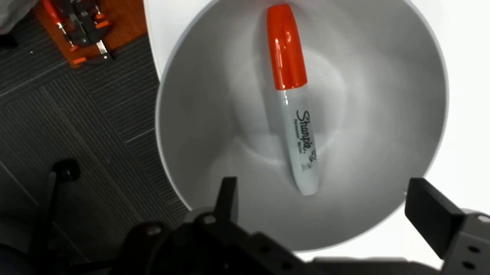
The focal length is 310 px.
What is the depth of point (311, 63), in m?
0.234
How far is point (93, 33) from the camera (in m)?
0.863
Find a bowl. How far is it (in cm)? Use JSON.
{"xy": [376, 73], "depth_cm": 22.7}
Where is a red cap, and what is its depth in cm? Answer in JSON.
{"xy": [283, 37], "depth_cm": 20.5}
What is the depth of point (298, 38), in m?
0.211
